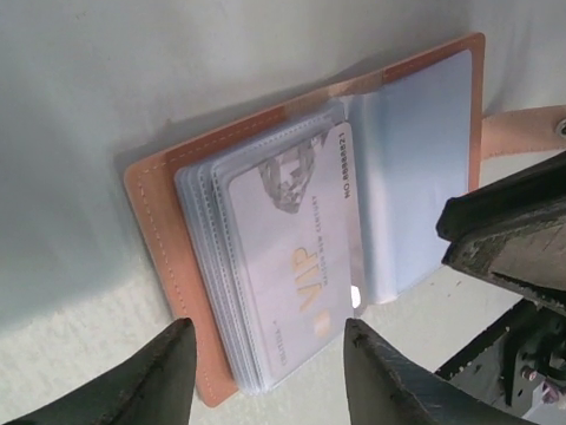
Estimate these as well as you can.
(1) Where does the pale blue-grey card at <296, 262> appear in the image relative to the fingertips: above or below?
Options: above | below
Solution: above
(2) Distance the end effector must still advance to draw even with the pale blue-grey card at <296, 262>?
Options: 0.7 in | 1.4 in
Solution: 1.4 in
